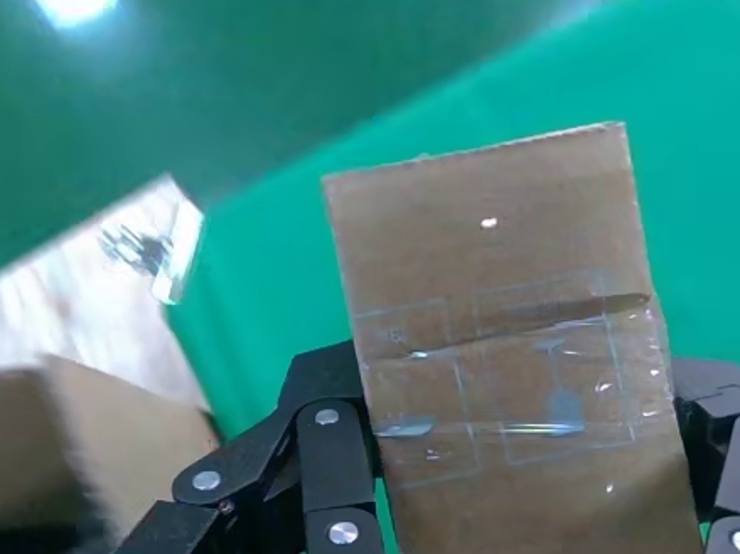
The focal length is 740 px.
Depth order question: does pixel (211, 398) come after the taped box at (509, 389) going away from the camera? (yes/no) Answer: yes
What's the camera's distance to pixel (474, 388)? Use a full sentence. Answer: The distance between the lens and pixel (474, 388) is 11.9 cm.
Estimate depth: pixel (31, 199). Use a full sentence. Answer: The estimated depth of pixel (31, 199) from the camera is 60.9 cm.
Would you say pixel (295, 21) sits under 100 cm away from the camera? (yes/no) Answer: yes
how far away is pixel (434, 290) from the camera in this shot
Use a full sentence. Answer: The estimated depth of pixel (434, 290) from the camera is 12.1 cm.
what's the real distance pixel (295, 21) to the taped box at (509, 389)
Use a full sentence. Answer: Between pixel (295, 21) and the taped box at (509, 389), the distance is 56.9 cm.
